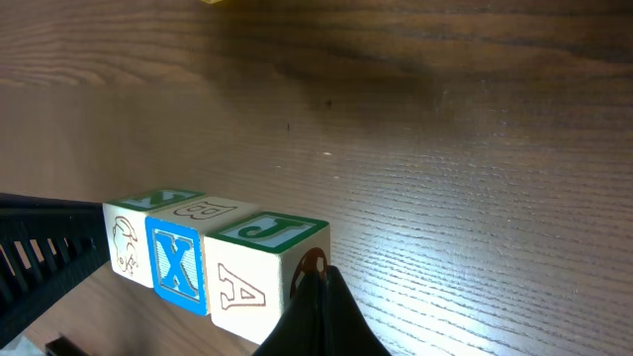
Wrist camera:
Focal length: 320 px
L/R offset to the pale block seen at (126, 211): 2.7 in left.
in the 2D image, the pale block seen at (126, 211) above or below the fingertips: Above.
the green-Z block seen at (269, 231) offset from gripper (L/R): 0.5 in left.
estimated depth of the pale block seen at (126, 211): 4.6 in.
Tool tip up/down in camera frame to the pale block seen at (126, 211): Up.
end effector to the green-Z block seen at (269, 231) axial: 0.4 in.
